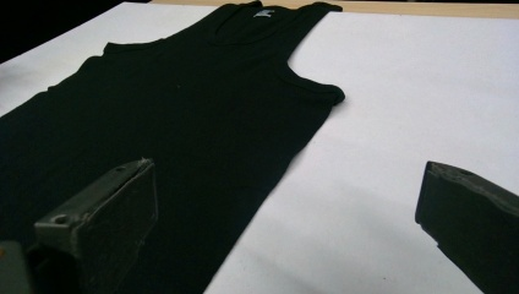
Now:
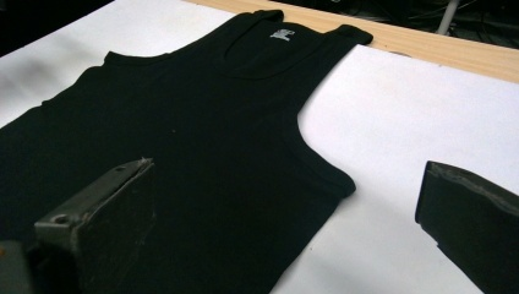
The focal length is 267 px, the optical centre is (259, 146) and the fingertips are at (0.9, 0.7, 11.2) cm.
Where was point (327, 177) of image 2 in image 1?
[318, 90]
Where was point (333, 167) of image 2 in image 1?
[323, 85]
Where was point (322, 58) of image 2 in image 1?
[301, 22]
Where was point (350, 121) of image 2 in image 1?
[333, 58]
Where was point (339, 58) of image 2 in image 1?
[316, 21]
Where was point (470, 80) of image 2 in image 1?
[427, 20]
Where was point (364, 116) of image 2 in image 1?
[343, 54]
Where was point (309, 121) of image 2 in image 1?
[298, 63]
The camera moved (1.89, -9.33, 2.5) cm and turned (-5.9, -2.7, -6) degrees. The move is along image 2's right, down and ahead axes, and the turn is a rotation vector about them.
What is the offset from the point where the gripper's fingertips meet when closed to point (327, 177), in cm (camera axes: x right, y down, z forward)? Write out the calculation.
In image 1: (318, 90)
Lens distortion: small
With the camera's turn undone = (318, 90) rotated by (5.9, 2.7, 6) degrees = (340, 67)
Parallax in y = 67 − 177 = -110 px
Pixels from centre = 67 − 146 = -79 px
Depth = (focal length × move down − pixels from centre × move ahead) ÷ parallax = (267 × (-9.33) − (-79) × 2.5) ÷ (-110) = (-2491.11 − (-197.5)) ÷ (-110) = -2293.61 ÷ (-110) = 20.9 cm
Right of the camera = (x − centre x) × depth ÷ focal length = (327 − 259) × 20.9 ÷ 267 = 5.3 cm
Down from the camera = (y − centre y) × depth ÷ focal length = (177 − 146) × 20.9 ÷ 267 = 2.4 cm
From the fingertips = (right, down, depth) − fingertips = (5.3, 2.4, 20.9) − (0.9, 0.7, 11.2) = (4.4, 1.7, 9.7) cm
Between the fingers? no
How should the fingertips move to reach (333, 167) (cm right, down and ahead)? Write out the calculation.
In image 1: (323, 85)
Lens distortion: small
With the camera's turn undone = (323, 85) rotated by (5.9, 2.7, 6) degrees = (346, 62)
Parallax in y = 62 − 167 = -105 px
Pixels from centre = 62 − 146 = -84 px
Depth = (focal length × move down − pixels from centre × move ahead) ÷ parallax = (267 × (-9.33) − (-84) × 2.5) ÷ (-105) = (-2491.11 − (-210)) ÷ (-105) = -2281.11 ÷ (-105) = 21.7 cm
Right of the camera = (x − centre x) × depth ÷ focal length = (333 − 259) × 21.7 ÷ 267 = 6.0 cm
Down from the camera = (y − centre y) × depth ÷ focal length = (167 − 146) × 21.7 ÷ 267 = 1.7 cm
From the fingertips = (right, down, depth) − fingertips = (6.0, 1.7, 21.7) − (0.9, 0.7, 11.2) = (5.1, 1.0, 10.5) cm
Between the fingers? no
